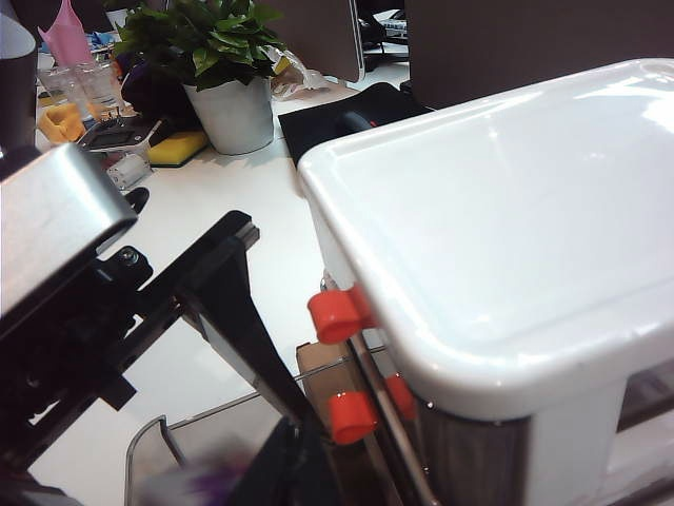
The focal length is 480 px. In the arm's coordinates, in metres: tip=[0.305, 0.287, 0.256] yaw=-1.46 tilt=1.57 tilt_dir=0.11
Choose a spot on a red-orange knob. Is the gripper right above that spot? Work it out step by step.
Red-orange knob: pixel (352, 411)
Spot straight below the gripper: (298, 437)
Offset right in the image ~ 0.004 m
Offset up in the image ~ 0.059 m
Image right, in the arm's axes = (cos(yaw), sin(yaw)) = (cos(-1.46), sin(-1.46)) = (0.111, -0.994)
Image up, in the arm's axes = (-sin(yaw), cos(yaw)) = (0.994, 0.111)
Move = offset right * image right + offset up * image up = 0.004 * (0.111, -0.994) + 0.059 * (0.994, 0.111) = (0.059, 0.003) m
Goal = tip + move = (0.305, 0.287) + (0.059, 0.003) = (0.364, 0.290) m
Distance to move = sqrt(0.059**2 + 0.003**2) = 0.059 m
Lined up (within 0.02 m)? 0.059 >= 0.02, so no
